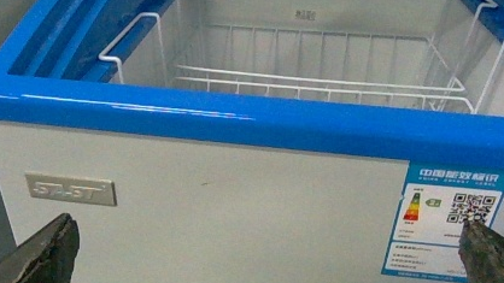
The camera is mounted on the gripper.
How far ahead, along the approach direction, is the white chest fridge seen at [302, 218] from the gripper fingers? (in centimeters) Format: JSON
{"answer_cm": 19.4}
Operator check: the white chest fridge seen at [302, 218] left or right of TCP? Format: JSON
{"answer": "right"}
